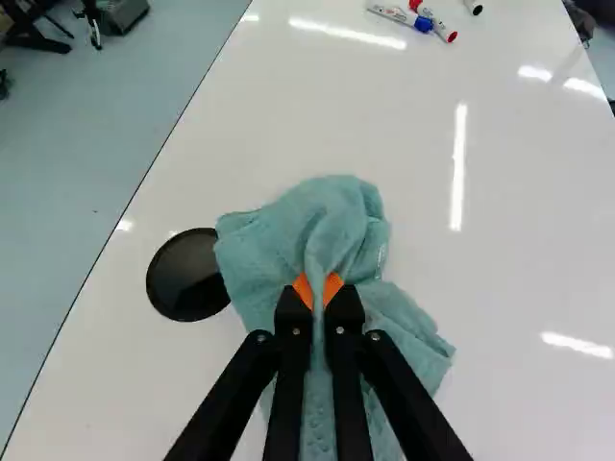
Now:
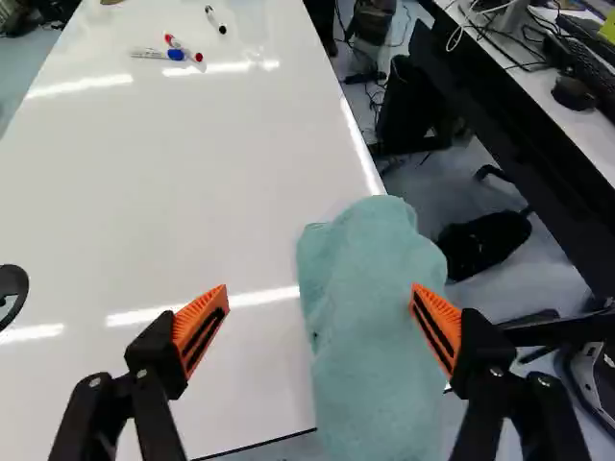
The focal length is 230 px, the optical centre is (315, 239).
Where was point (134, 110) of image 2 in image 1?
[372, 82]
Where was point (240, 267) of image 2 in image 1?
[502, 358]
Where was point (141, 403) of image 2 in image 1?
on the gripper
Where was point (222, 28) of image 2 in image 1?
[478, 8]
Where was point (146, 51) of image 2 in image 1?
[391, 9]
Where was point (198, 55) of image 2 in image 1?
[453, 34]
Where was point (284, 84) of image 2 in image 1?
[554, 109]
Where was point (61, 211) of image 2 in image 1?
[286, 186]
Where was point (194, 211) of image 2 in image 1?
[445, 250]
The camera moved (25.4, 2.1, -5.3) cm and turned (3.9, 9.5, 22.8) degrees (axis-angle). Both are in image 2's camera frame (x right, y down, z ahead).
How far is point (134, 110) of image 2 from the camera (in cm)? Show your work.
Same point in image 1: (372, 82)
Lens distortion: small
With the camera's turn undone = (372, 82) rotated by (-3.9, -9.5, -22.8) degrees = (274, 102)
Disparity in x = 274 − 134 = 140 px
Pixels from centre = 274 − 315 = -41 px
Depth = (focal length × move right − pixels from centre × move ahead) ÷ disparity = (230 × 25.4 − (-41) × (-5.3)) ÷ 140 = (5842 − 217.3) ÷ 140 = 5624.7 ÷ 140 = 40.2 cm
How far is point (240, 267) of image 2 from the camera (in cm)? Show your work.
Same point in image 1: (502, 358)
Lens distortion: small
With the camera's turn undone = (502, 358) rotated by (-3.9, -9.5, -22.8) degrees = (480, 294)
Disparity in x = 480 − 240 = 240 px
Pixels from centre = 480 − 315 = 165 px
Depth = (focal length × move right − pixels from centre × move ahead) ÷ disparity = (230 × 25.4 − 165 × (-5.3)) ÷ 240 = (5842 − (-874.5)) ÷ 240 = 6716.5 ÷ 240 = 28.0 cm
